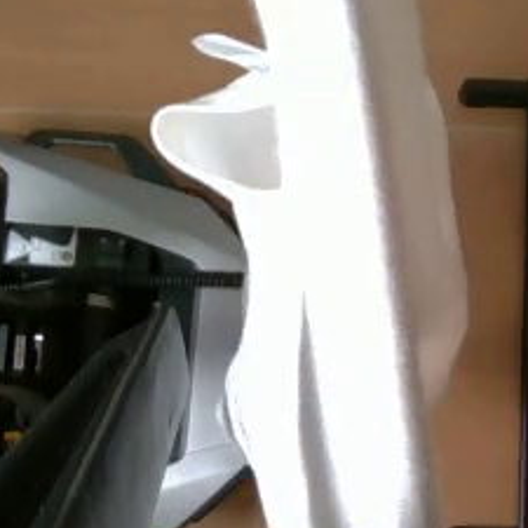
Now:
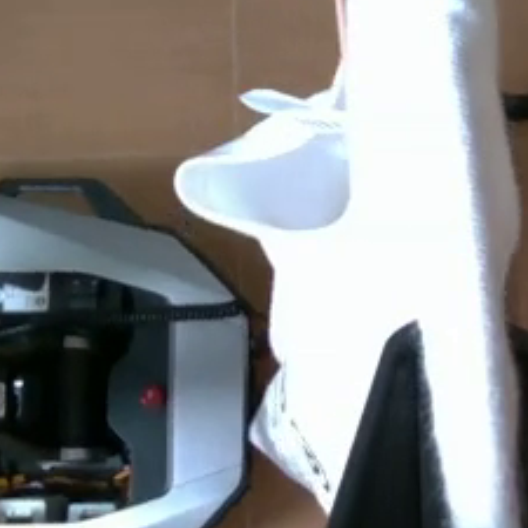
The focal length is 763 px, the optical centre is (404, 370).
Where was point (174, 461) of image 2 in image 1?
[189, 427]
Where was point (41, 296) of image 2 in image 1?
[67, 251]
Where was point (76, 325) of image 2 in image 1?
[101, 283]
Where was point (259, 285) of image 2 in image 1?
hidden
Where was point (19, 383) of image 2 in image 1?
[40, 337]
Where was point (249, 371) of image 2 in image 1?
hidden
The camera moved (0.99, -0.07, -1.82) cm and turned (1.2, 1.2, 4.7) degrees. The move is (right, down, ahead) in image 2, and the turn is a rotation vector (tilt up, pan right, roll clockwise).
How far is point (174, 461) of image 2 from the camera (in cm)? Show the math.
Match in image 1: (189, 427)
Lens distortion: small
With the camera's turn undone = (189, 427) rotated by (-1.2, -1.2, -4.7) degrees = (177, 462)
Shift in x = 177 − 174 = 3 px, too small to triangulate
Depth ≈ 98.6 cm
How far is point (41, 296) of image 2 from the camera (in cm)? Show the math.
Match in image 1: (67, 251)
Lens distortion: small
With the camera's turn undone = (67, 251) rotated by (-1.2, -1.2, -4.7) degrees = (41, 295)
Shift in y = 295 − 296 = -1 px, too small to triangulate
Depth ≈ 99.0 cm
